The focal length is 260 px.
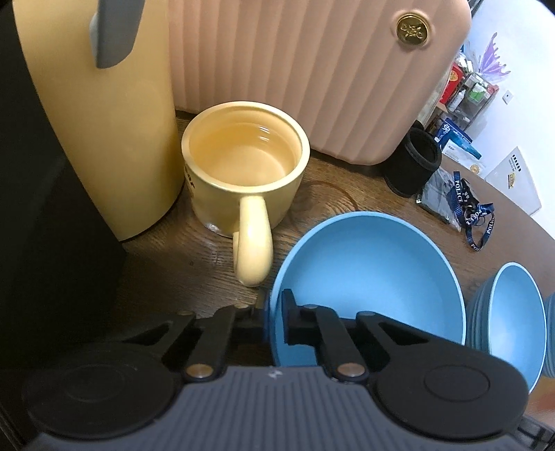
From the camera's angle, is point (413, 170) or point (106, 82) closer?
point (106, 82)

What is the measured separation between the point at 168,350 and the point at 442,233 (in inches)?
12.71

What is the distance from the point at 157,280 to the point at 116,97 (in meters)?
0.149

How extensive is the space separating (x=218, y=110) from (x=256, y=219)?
0.103 metres

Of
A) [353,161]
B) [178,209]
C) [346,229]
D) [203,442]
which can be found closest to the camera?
[203,442]

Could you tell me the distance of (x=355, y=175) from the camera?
29.0cm

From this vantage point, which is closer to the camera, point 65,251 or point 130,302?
point 65,251

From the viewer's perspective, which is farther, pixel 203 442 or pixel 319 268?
pixel 319 268

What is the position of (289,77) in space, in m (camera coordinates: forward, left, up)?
(0.204, -0.011, 0.138)

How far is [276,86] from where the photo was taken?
216 millimetres

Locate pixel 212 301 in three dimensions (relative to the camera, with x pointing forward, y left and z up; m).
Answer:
(0.202, 0.052, -0.057)

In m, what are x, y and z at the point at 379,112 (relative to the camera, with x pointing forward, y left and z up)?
(0.207, -0.093, 0.108)

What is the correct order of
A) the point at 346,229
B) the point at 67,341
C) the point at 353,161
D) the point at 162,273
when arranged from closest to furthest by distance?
the point at 67,341 → the point at 346,229 → the point at 162,273 → the point at 353,161

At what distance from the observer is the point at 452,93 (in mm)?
1204

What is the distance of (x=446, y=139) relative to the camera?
1.275m

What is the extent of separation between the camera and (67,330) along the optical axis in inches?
4.43

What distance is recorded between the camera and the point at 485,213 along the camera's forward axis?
279 mm

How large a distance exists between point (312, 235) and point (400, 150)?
170 millimetres

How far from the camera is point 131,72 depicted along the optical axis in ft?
0.337

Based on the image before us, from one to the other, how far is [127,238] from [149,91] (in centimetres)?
13.5

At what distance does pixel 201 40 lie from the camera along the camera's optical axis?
7.23 inches

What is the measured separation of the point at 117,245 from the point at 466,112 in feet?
7.104

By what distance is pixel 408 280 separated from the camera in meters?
0.189
